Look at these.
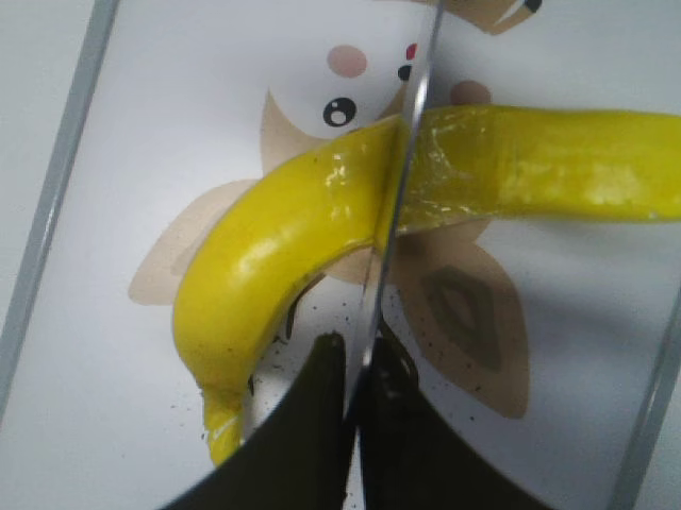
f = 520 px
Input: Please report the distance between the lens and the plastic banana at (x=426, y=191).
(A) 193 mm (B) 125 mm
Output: B
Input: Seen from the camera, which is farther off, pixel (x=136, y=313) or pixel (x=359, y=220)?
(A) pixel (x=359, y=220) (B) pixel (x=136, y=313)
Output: B
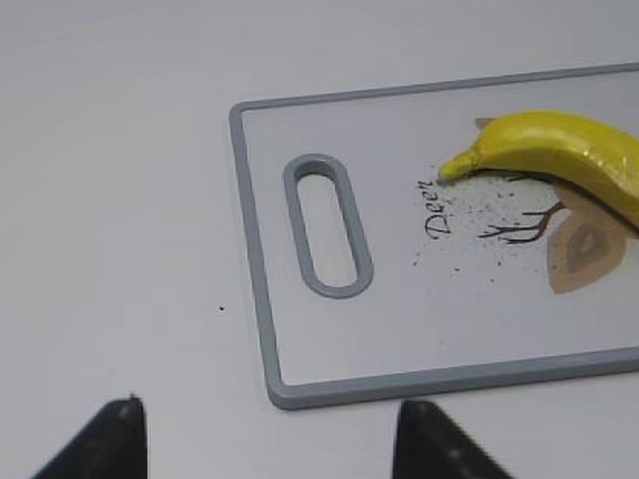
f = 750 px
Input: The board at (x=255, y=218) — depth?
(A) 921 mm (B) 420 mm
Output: B
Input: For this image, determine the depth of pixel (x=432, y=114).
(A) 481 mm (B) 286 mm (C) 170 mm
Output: A
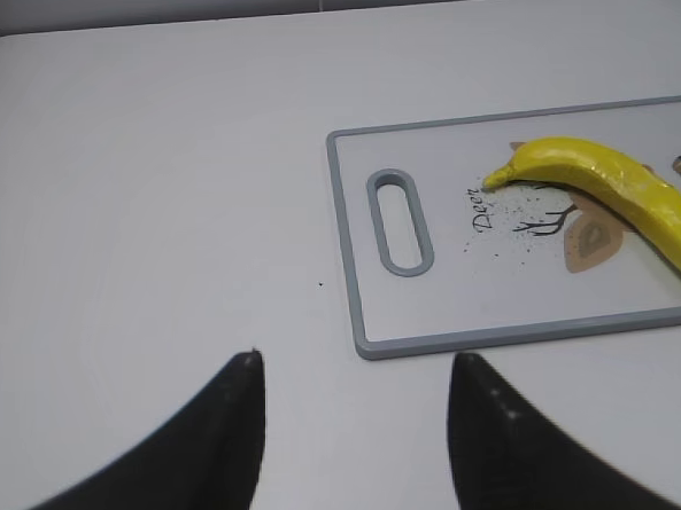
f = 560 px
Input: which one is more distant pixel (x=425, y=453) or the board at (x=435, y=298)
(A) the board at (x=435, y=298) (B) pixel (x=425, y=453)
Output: A
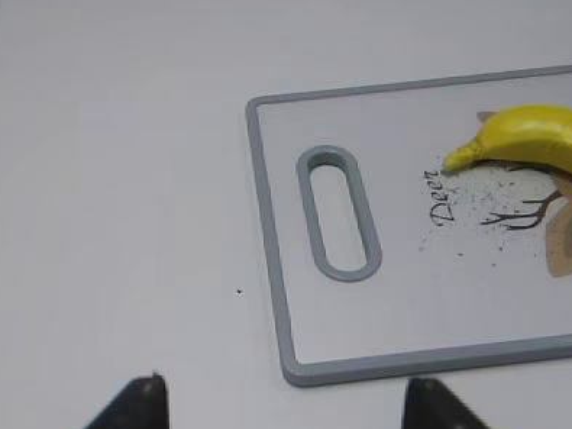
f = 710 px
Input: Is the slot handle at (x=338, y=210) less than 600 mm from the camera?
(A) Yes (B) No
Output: A
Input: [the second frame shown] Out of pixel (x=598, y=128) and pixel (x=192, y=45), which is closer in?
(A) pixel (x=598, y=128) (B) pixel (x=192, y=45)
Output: A
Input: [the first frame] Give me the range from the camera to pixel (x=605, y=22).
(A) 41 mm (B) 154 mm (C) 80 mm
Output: B
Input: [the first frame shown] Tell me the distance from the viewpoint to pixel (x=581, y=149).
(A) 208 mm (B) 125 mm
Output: B
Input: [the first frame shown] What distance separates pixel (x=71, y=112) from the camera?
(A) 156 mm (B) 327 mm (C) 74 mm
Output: A
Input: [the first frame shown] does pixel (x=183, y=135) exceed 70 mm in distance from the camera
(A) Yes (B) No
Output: A
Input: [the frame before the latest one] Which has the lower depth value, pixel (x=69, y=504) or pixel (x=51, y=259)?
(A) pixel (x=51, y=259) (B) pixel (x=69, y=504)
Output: B
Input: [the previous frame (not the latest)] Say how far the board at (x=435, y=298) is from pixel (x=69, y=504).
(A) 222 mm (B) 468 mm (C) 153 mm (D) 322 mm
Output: D
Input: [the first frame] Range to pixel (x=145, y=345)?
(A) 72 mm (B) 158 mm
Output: B
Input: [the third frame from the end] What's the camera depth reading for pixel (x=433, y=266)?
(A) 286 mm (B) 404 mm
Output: B
